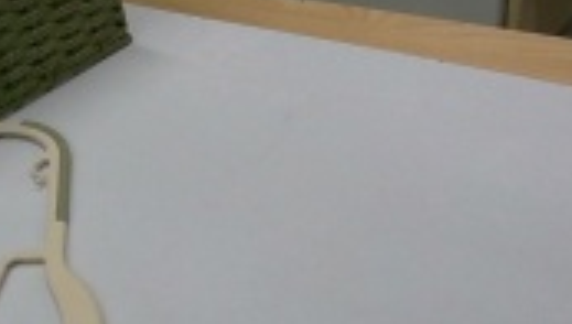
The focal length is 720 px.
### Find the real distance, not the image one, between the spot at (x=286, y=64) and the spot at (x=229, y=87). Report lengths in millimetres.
44 mm.

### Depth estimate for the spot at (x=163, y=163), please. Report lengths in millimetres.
412 mm.

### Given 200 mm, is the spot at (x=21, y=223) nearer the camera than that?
No.

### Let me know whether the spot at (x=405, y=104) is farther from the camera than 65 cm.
No.

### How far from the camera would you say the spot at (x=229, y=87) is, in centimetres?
47.8 cm.

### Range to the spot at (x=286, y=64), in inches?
19.6 in.

